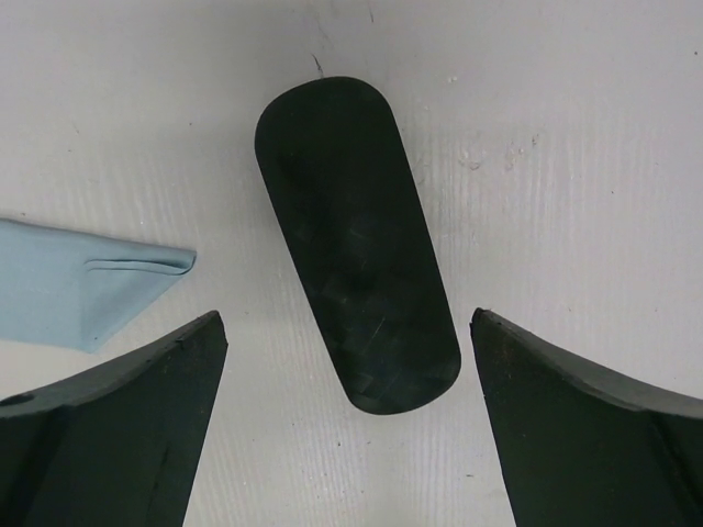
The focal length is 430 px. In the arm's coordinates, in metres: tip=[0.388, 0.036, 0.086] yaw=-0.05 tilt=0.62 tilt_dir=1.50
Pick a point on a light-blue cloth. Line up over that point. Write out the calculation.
Light-blue cloth: at (71, 286)
Where the gripper would land: (348, 287)
Error right in the picture ≈ -0.143 m
Error up in the picture ≈ -0.008 m
Picture right, in the arm's axes = (cos(yaw), sin(yaw)) = (cos(-0.05), sin(-0.05)) = (0.999, -0.050)
Picture up, in the arm's axes = (-sin(yaw), cos(yaw)) = (0.050, 0.999)
Move = error right × picture right + error up × picture up = -0.143 × (0.999, -0.050) + (-0.008) × (0.050, 0.999) = (-0.143, -0.001) m
New position = tip + move = (0.388, 0.036) + (-0.143, -0.001) = (0.245, 0.035) m
Length of the move = √((-0.143)² + (-0.001)²) = 0.143 m
Lined up before the move (within 0.02 m)? 0.143 ≥ 0.02, so no
